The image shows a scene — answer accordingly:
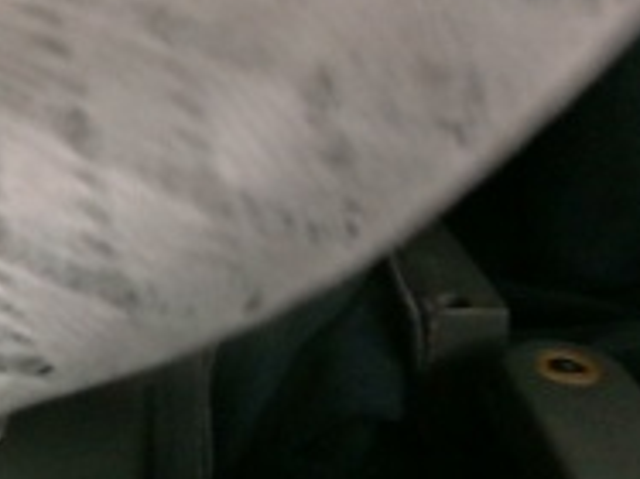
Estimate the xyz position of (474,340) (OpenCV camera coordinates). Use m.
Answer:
(0.015, 0.010, 0.080)

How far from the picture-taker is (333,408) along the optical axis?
83mm

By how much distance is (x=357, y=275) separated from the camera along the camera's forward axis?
0.295ft

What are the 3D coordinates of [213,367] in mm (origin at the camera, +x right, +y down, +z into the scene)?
(-12, 15, 84)

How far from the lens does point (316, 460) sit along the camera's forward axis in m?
0.08

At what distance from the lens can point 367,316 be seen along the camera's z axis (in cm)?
8.7

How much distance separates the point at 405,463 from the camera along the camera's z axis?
83 mm

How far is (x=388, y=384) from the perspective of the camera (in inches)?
3.29

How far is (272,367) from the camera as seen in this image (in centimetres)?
8.5

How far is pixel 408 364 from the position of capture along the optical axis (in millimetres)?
83

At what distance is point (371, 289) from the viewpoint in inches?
3.50
